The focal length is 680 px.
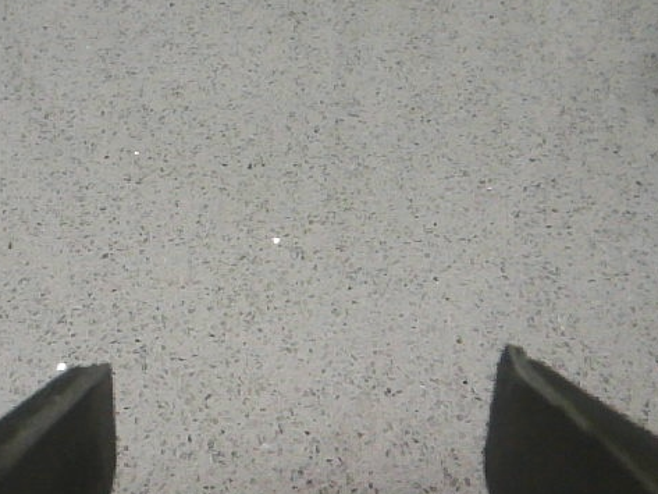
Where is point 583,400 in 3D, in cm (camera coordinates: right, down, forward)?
(3.4, 2.1, 9.4)

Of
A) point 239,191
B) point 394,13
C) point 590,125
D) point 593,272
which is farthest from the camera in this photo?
point 394,13

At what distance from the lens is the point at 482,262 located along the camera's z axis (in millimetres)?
333

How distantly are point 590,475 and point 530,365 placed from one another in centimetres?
2.4

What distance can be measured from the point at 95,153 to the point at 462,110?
207mm

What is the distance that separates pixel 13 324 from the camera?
31.1cm

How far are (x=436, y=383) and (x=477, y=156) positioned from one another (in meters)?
0.135

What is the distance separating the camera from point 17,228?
342mm

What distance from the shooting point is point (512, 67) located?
0.411 metres

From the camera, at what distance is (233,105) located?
0.393 metres

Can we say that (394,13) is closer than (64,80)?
No

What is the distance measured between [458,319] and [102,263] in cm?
17.3

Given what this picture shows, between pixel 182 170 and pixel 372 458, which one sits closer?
pixel 372 458

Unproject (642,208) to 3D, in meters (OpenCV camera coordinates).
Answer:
(0.157, -0.020, 0.353)

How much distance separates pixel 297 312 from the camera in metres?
0.316

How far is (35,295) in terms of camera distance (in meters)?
0.320

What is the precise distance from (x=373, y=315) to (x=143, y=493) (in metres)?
0.124

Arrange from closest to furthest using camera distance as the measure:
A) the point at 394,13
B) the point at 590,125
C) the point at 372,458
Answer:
1. the point at 372,458
2. the point at 590,125
3. the point at 394,13

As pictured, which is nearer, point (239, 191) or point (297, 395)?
point (297, 395)

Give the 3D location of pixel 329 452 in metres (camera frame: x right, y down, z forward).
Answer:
(0.000, 0.084, 0.280)

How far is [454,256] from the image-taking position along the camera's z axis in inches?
13.20

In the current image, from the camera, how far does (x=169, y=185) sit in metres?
0.358

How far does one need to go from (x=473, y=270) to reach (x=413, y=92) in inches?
4.85
